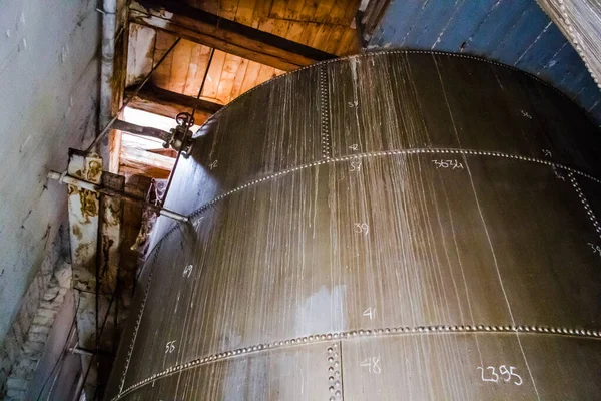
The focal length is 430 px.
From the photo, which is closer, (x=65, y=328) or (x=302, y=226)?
(x=302, y=226)

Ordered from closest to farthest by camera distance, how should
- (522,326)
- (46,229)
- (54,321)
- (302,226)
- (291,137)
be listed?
(522,326)
(302,226)
(291,137)
(46,229)
(54,321)

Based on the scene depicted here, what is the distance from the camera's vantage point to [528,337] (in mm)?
2135

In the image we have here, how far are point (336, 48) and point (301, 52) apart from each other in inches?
60.5

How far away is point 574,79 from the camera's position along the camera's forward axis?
4262 mm

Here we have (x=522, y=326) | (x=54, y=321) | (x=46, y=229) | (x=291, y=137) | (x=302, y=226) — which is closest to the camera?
(x=522, y=326)

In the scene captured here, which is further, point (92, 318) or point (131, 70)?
point (131, 70)

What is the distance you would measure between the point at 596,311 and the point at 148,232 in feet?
15.3

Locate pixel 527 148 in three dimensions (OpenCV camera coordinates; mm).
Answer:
(1596, -363, 3025)

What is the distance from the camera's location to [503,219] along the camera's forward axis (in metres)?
2.58

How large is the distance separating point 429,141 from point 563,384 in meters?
1.62

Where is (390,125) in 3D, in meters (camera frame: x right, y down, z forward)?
(0.65, -0.54, 3.10)

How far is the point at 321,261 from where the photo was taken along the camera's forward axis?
8.46 ft

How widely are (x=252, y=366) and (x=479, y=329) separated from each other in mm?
1199

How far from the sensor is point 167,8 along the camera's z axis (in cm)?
478

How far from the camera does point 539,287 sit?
7.59ft

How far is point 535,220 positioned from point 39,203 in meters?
3.91

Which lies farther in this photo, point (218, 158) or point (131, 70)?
point (131, 70)

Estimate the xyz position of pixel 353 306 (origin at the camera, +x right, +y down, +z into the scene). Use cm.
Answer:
(28, 57, 233)

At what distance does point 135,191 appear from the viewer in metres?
7.38

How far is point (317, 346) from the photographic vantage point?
226cm

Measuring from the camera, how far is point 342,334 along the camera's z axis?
225 centimetres

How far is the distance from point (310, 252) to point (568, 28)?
1701 millimetres
